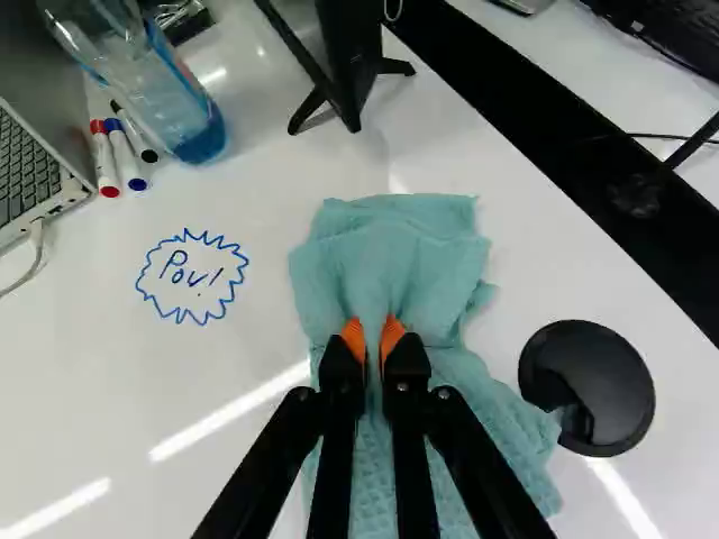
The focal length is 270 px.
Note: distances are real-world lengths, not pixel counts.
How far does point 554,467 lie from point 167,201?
403 millimetres

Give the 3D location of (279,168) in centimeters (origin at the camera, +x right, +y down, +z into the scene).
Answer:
(-9.3, -11.5, 27.6)

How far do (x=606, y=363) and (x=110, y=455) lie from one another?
0.378 metres

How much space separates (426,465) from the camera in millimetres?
94

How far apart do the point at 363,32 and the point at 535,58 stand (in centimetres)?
21.2

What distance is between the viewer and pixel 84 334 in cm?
23.9

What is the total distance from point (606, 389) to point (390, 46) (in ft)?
1.320

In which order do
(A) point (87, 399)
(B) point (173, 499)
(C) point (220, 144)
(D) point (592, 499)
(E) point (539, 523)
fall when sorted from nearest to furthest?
(E) point (539, 523), (D) point (592, 499), (B) point (173, 499), (A) point (87, 399), (C) point (220, 144)

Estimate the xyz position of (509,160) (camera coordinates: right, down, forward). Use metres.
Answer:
(0.131, -0.113, 0.250)

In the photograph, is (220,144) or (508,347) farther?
(220,144)

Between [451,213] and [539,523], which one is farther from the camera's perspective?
[451,213]

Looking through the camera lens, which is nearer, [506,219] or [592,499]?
[592,499]

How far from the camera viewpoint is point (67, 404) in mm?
220

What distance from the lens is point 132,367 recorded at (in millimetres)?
225

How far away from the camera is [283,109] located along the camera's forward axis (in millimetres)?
303

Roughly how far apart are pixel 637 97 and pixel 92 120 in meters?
0.599

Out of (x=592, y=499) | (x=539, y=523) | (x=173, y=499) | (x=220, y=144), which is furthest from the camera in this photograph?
(x=220, y=144)

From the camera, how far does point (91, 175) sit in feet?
0.940

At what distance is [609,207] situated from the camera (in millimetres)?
232

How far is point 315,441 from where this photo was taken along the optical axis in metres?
0.125

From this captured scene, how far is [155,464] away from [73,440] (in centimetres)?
8.1

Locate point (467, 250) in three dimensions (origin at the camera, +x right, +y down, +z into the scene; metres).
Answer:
(0.074, -0.022, 0.200)

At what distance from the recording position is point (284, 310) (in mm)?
227
